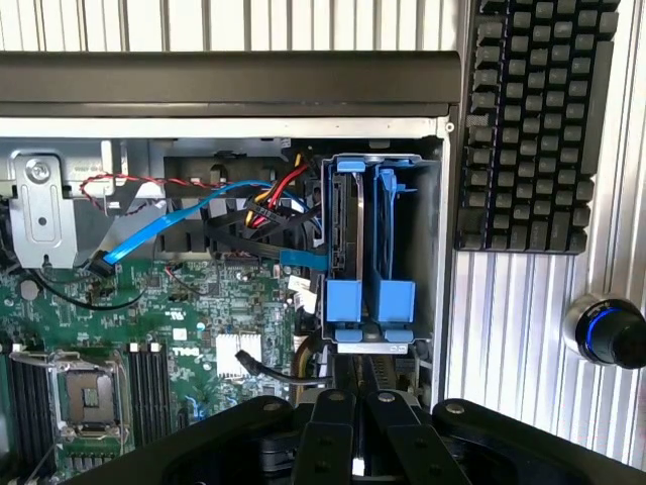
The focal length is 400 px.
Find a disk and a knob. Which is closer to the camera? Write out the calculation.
Disk: at (355, 233), depth ≈ 24.3 cm
Knob: at (606, 330), depth ≈ 36.0 cm
Compare the depths: 24.3 < 36.0
Answer: disk
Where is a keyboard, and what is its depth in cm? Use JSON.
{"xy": [529, 121], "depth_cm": 34.1}
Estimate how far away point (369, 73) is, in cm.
21.0
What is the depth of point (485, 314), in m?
0.41
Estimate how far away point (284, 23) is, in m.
0.36
